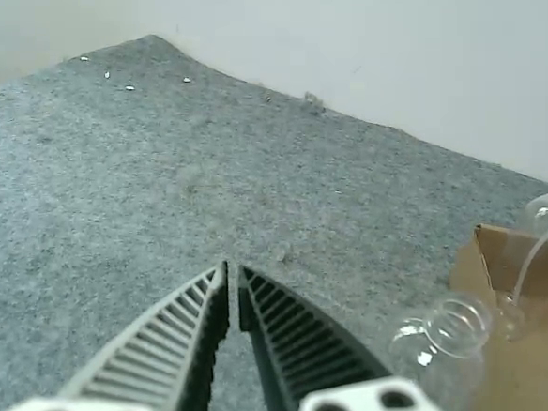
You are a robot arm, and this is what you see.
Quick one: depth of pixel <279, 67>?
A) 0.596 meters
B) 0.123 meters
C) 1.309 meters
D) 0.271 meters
A) 0.596 meters

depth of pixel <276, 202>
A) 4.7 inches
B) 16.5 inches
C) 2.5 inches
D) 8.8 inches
B) 16.5 inches

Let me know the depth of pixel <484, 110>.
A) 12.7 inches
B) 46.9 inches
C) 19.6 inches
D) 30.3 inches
C) 19.6 inches

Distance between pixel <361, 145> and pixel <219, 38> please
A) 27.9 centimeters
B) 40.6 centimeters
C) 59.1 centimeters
A) 27.9 centimeters

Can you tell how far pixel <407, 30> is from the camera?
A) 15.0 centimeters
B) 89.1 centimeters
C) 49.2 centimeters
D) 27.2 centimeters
C) 49.2 centimeters

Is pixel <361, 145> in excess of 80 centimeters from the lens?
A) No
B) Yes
A) No

